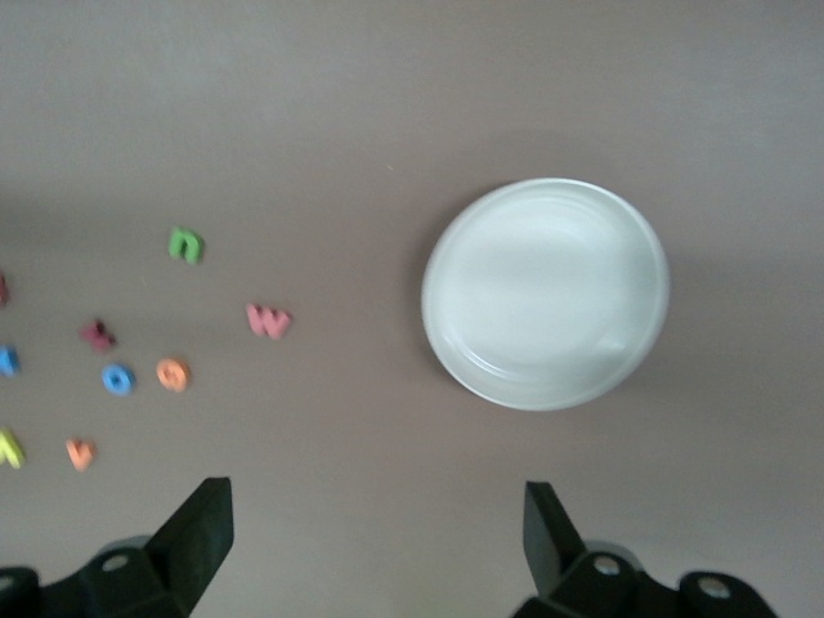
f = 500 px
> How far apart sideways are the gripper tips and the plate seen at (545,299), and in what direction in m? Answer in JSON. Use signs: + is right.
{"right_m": 0.13}
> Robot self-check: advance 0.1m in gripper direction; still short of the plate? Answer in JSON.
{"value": true}
